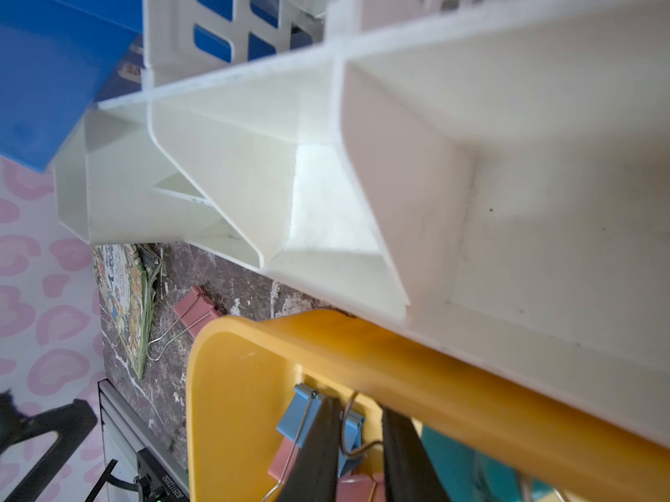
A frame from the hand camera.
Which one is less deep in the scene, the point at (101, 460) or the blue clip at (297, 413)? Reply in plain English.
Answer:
Comparing how far the point at (101, 460) and the blue clip at (297, 413) are from the camera, the nearer is the blue clip at (297, 413).
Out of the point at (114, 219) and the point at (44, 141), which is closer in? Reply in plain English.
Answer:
In this photo, of the point at (114, 219) and the point at (44, 141), the one closer to the camera is the point at (44, 141).
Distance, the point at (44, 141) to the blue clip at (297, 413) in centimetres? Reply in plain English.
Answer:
The estimated distance from the blue clip at (297, 413) to the point at (44, 141) is 16.8 centimetres.
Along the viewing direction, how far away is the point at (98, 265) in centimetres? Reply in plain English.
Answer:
Measured from the camera, the point at (98, 265) is 48.7 centimetres away.
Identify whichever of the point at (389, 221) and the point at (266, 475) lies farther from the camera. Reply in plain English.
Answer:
Comparing the point at (389, 221) with the point at (266, 475), the object at greater depth is the point at (266, 475).
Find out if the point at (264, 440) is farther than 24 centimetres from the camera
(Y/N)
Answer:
N
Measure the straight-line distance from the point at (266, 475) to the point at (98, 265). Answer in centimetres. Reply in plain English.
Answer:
In the real scene, the point at (266, 475) and the point at (98, 265) are separated by 47.1 centimetres, point to point.
